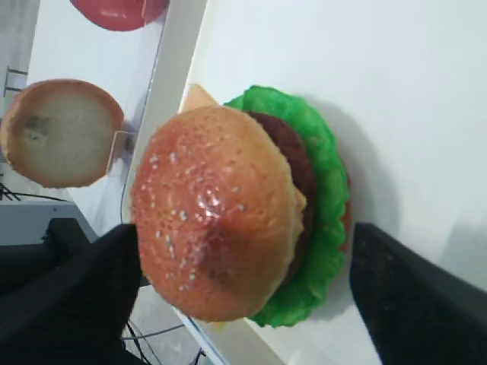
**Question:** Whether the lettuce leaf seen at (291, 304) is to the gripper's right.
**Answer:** yes

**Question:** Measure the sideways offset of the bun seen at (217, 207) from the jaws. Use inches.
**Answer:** Something like 0.4 in left.

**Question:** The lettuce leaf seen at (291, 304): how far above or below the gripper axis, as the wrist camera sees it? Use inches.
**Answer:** It's 2.1 in down.

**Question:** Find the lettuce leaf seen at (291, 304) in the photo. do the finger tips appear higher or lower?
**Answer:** The finger tips are higher in the photo.

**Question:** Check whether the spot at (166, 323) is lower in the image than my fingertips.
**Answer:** Yes.

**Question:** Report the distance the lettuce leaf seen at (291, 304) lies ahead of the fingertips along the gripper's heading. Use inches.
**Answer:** About 1.3 in, forward only.

